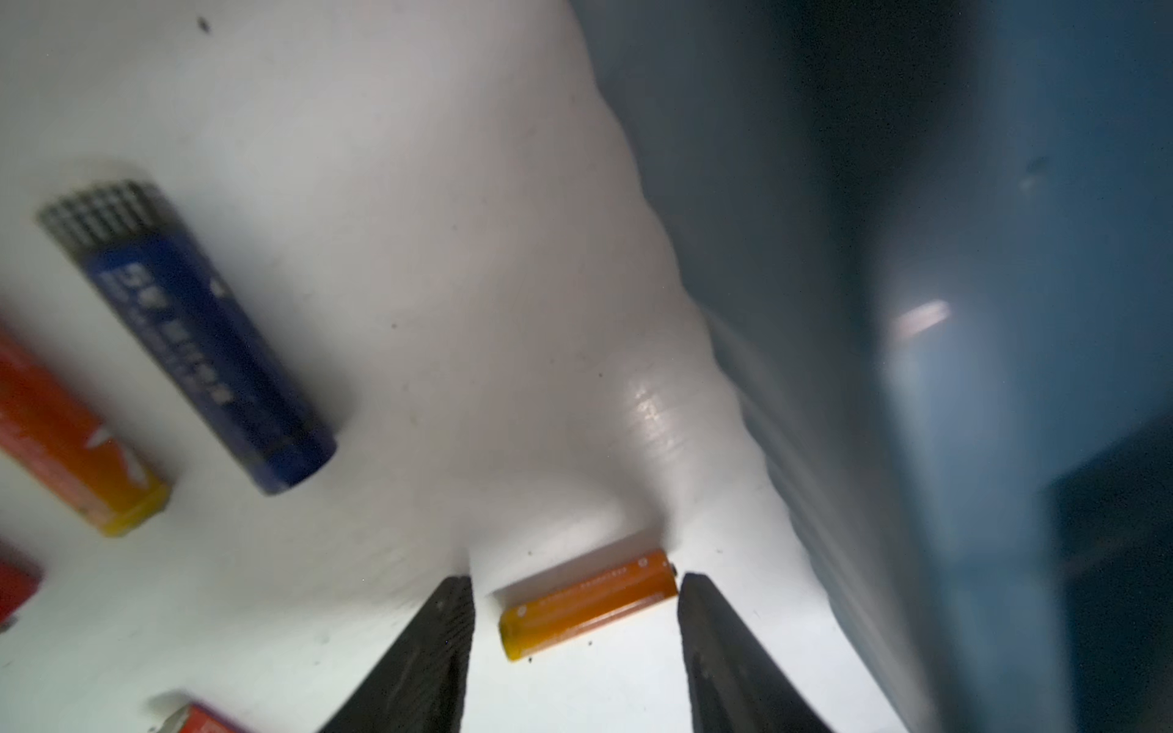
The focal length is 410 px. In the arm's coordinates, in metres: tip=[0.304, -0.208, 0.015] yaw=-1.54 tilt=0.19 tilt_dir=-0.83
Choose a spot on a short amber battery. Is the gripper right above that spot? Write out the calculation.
Short amber battery: pixel (588, 596)
Where the gripper would land: (578, 570)
Error right in the picture ≈ 0.002 m
Error up in the picture ≈ -0.004 m
Picture right, in the arm's axes = (cos(yaw), sin(yaw)) = (cos(-1.54), sin(-1.54)) = (0.031, -1.000)
Picture up, in the arm's axes = (-sin(yaw), cos(yaw)) = (1.000, 0.031)
Move = error right × picture right + error up × picture up = 0.002 × (0.031, -1.000) + (-0.004) × (1.000, 0.031) = (-0.004, -0.002) m
New position = tip + move = (0.304, -0.208) + (-0.004, -0.002) = (0.300, -0.210) m
Length of the move = √((-0.004)² + (-0.002)²) = 0.004 m
Lined up (within 0.02 m)? 0.004 < 0.02, so yes
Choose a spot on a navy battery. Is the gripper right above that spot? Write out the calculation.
Navy battery: pixel (191, 336)
Where the gripper would land: (578, 570)
Error right in the picture ≈ -0.058 m
Error up in the picture ≈ 0.064 m
Picture right, in the arm's axes = (cos(yaw), sin(yaw)) = (cos(-1.54), sin(-1.54)) = (0.031, -1.000)
Picture up, in the arm's axes = (-sin(yaw), cos(yaw)) = (1.000, 0.031)
Move = error right × picture right + error up × picture up = -0.058 × (0.031, -1.000) + 0.064 × (1.000, 0.031) = (0.062, 0.060) m
New position = tip + move = (0.304, -0.208) + (0.062, 0.060) = (0.366, -0.148) m
Length of the move = √(0.062² + 0.060²) = 0.086 m
Lined up (within 0.02 m)? 0.086 ≥ 0.02, so no
